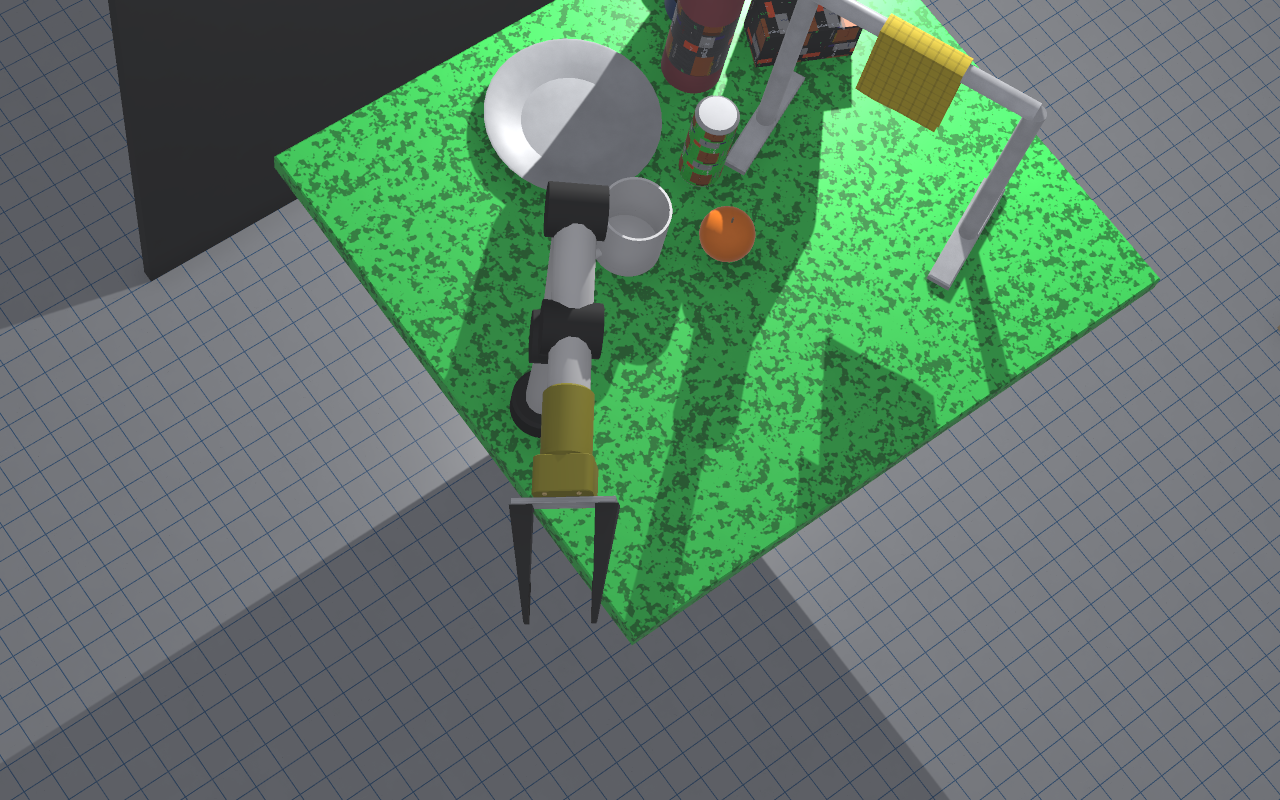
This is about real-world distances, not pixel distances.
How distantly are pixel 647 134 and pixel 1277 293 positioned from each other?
61.73 inches

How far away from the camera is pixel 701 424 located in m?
2.65

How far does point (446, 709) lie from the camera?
11.217ft

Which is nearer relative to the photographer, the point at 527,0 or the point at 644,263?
the point at 644,263

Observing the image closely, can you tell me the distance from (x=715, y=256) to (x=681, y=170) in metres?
0.13

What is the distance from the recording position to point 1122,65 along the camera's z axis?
4.04m

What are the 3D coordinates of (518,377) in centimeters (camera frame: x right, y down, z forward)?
(-14.0, -2.6, 263.7)

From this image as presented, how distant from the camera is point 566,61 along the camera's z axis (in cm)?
279.9

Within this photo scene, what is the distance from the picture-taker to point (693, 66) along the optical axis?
276.3cm

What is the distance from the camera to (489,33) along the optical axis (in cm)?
366.8

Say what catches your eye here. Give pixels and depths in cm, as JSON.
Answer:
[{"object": "plate", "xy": [572, 114], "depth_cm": 277.9}, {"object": "can", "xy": [708, 140], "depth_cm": 266.3}]

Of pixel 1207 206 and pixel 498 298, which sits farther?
pixel 1207 206

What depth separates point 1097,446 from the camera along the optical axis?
3741 millimetres

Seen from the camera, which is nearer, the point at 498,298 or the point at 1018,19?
the point at 498,298

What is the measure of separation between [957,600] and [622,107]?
3.847 ft

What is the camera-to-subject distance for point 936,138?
2.84 meters

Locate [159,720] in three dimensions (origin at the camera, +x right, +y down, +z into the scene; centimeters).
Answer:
(-70.2, 46.8, 335.4)

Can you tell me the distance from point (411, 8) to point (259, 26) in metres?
0.32
